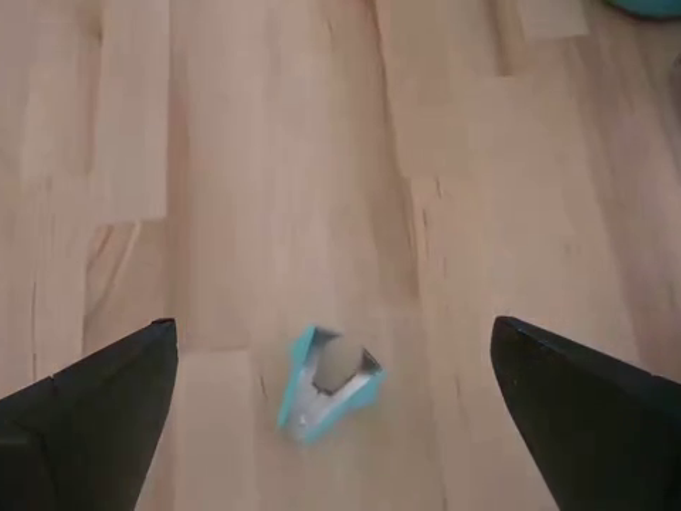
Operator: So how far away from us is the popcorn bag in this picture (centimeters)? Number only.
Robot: not visible
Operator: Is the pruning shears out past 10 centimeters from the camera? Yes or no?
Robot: not in this picture
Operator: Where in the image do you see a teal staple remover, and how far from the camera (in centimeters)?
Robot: (311,406), 22.3 centimeters
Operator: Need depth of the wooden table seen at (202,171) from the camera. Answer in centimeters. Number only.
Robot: 27.0
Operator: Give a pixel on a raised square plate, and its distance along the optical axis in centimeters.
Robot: no raised square plate in this image
